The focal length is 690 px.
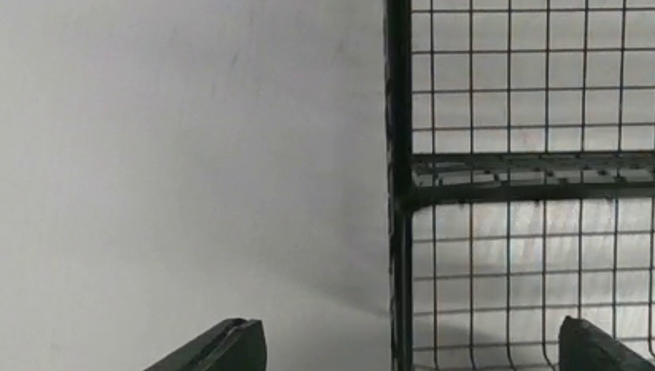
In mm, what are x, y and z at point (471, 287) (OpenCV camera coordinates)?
(60, 42, 280)

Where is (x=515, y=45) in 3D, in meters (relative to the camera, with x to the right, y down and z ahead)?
(0.075, -0.055, 0.270)

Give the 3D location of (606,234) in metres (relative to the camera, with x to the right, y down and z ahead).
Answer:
(0.115, 0.020, 0.272)

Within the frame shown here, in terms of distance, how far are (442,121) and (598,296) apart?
0.098 m

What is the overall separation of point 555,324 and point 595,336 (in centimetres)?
16.8

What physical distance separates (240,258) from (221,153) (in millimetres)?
43

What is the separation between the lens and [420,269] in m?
0.282

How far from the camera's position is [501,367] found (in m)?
0.282

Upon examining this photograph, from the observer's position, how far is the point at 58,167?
29.5cm

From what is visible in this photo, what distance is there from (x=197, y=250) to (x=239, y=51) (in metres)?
0.082

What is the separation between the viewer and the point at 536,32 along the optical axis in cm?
26.9

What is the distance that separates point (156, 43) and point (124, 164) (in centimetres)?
5.0

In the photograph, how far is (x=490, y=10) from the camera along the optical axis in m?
0.270

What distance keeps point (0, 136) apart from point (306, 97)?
12.4 cm

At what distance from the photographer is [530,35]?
27.0 centimetres

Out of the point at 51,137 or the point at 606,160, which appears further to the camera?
the point at 51,137

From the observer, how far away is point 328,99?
280mm

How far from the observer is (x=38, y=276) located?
30.0cm

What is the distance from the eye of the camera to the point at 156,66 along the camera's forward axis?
0.287 metres
